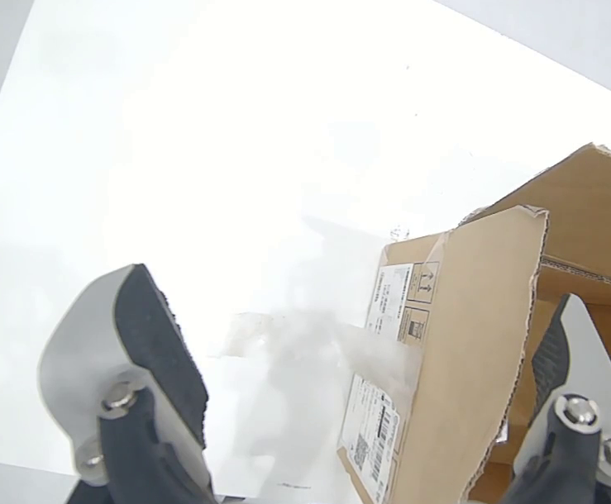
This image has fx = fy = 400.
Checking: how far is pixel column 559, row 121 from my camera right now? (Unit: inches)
Roughly 18.9 inches.

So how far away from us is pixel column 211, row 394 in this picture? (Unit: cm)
Roughly 40.6 centimeters.

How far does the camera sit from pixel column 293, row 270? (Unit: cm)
Roughly 42.5 centimeters.

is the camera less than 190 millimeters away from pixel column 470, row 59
Nope.

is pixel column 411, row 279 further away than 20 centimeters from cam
Yep.

